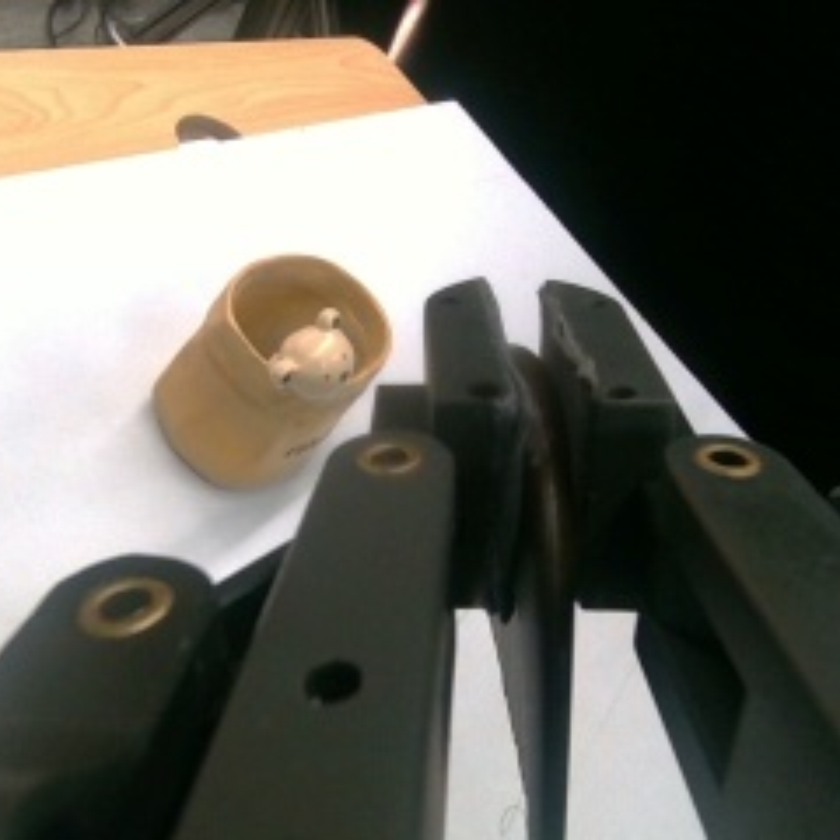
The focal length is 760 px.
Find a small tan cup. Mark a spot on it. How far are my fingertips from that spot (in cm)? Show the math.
Where the fingertips would meet: pixel (499, 387), depth ≈ 10.8 cm
Small tan cup: pixel (250, 393), depth ≈ 29.3 cm
Forward = object depth - fingertip depth = 29.3 - 10.8 = 18.5 cm
Right of the fingertips ≈ -8.8 cm
Down from the fingertips ≈ -0.6 cm
Total distance = √(forward² + right² + down²) = √(18.5² + (-8.8)² + (-0.6)²) = 20.5 cm
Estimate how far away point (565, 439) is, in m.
0.097
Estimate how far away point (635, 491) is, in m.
0.089
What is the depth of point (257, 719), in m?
0.052
